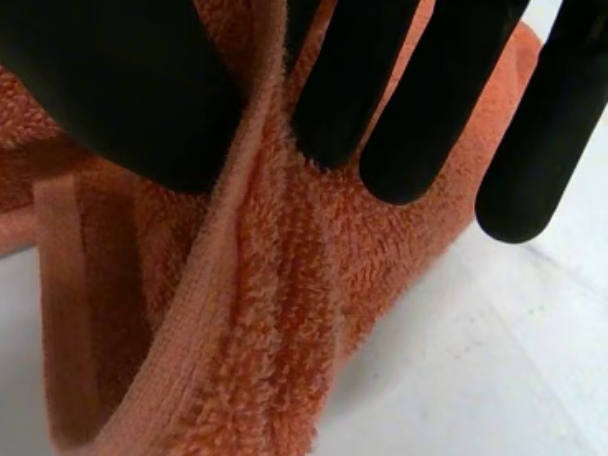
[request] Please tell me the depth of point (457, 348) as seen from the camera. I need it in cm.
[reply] 20.9 cm
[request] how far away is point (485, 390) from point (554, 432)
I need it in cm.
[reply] 2.9 cm
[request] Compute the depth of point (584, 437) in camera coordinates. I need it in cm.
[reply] 21.6 cm
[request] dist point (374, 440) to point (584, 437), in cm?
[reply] 8.6 cm
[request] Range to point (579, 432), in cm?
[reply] 21.5 cm
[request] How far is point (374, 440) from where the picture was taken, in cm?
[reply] 17.5 cm
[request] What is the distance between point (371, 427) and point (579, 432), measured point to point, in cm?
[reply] 8.5 cm
